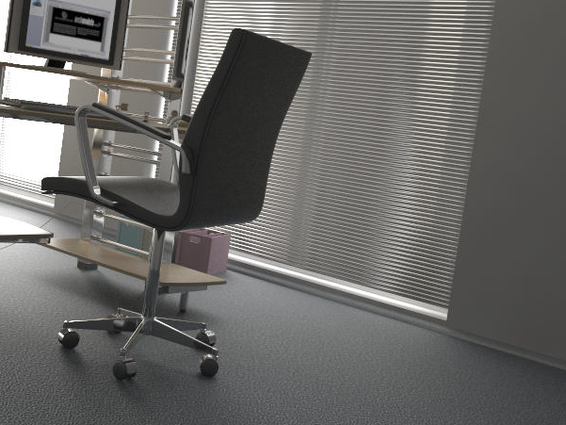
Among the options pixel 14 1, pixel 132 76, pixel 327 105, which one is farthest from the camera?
pixel 132 76

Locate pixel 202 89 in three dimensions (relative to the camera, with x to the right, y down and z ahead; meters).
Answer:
(-0.46, -0.69, 4.69)

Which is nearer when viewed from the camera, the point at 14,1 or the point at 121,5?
the point at 14,1

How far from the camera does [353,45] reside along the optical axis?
13.4 ft

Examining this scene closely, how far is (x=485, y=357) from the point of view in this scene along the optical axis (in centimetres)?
339

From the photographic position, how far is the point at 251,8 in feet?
14.6

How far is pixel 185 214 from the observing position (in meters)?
2.36

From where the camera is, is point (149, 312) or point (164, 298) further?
point (164, 298)

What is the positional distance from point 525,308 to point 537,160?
60 centimetres

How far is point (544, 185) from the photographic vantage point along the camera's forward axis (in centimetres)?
346

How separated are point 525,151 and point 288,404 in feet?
5.39

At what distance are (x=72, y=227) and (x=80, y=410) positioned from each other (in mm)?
3016

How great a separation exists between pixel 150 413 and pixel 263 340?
37.2 inches

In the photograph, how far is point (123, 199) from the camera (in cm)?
244

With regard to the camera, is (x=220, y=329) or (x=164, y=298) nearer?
(x=220, y=329)

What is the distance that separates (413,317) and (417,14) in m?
1.38

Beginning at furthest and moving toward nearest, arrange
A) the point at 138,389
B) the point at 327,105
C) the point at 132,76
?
the point at 132,76, the point at 327,105, the point at 138,389

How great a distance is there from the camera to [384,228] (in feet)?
13.1

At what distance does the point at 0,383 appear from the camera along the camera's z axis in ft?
7.39

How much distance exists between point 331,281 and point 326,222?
0.30 meters

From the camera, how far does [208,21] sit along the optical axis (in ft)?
15.3

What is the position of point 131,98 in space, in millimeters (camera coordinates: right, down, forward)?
(-909, -683, 4933)

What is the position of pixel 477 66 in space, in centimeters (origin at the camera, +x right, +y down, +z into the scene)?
(85, -64, 370)
